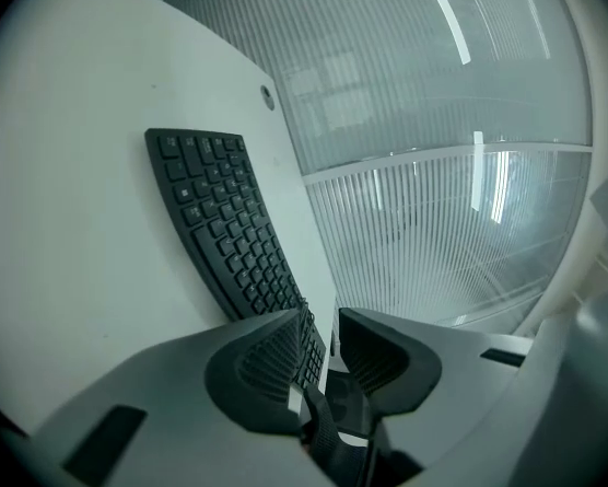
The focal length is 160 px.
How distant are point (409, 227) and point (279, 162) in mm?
472

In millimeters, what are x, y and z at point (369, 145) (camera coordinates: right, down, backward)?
(183, -280, -399)

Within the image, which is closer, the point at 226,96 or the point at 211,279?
the point at 211,279

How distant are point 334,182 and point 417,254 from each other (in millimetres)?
427

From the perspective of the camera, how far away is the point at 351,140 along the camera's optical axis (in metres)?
0.403

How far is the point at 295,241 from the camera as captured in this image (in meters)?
0.365

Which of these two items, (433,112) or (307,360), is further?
(433,112)

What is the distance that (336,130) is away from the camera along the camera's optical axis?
39.7 cm

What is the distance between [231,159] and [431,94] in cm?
54.3

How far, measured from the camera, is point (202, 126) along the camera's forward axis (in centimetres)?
14.6

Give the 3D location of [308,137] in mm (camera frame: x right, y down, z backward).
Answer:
(11, -307, -421)

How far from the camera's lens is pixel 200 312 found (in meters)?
0.130

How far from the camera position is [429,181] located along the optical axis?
0.411 metres

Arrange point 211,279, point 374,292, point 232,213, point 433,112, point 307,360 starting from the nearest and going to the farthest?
point 211,279
point 232,213
point 307,360
point 433,112
point 374,292

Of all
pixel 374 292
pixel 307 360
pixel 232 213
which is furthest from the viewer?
pixel 374 292

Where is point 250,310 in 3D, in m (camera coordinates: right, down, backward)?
(-0.055, 0.069, -0.164)

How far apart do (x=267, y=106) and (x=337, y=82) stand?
0.210 metres

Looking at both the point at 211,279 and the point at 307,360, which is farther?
the point at 307,360

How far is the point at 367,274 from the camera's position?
0.650 m

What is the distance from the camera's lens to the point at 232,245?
0.155 meters

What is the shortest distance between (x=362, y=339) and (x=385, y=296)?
75.2cm

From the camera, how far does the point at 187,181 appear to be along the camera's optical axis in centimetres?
11.5

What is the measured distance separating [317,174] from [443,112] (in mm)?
426
